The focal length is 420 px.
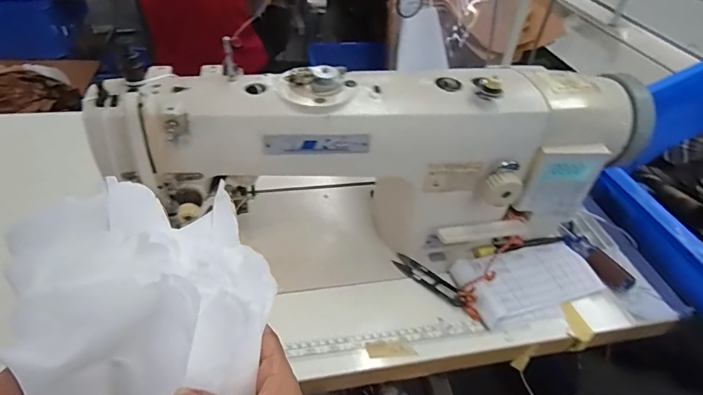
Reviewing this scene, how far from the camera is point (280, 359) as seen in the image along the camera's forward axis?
343mm

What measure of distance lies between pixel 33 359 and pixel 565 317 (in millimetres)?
509

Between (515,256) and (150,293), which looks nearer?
(150,293)

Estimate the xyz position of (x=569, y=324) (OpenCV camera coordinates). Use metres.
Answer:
(0.255, 0.148, 0.494)

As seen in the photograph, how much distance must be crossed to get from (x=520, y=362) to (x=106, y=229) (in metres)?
0.457

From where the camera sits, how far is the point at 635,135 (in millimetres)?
484

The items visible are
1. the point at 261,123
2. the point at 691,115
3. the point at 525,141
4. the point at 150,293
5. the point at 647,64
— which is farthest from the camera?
the point at 647,64

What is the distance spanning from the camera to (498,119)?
43.1cm

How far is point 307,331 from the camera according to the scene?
463 millimetres

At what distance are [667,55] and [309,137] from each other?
100.4 cm

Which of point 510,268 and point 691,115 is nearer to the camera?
point 510,268

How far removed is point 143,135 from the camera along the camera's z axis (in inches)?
14.98

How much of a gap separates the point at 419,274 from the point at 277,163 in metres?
0.233

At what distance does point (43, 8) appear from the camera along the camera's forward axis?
1303mm

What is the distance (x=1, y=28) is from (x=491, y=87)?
157.4 centimetres

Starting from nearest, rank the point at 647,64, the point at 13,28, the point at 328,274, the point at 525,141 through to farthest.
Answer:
the point at 525,141 → the point at 328,274 → the point at 647,64 → the point at 13,28

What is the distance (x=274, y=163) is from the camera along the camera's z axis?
0.423 metres

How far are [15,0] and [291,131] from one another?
136.9 centimetres

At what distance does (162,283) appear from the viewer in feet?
0.926

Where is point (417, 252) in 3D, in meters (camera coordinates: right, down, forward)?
(0.086, 0.072, 0.552)

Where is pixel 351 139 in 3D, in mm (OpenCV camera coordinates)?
(0, -57, 414)

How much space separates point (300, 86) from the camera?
414mm

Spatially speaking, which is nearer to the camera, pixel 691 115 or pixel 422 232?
pixel 422 232
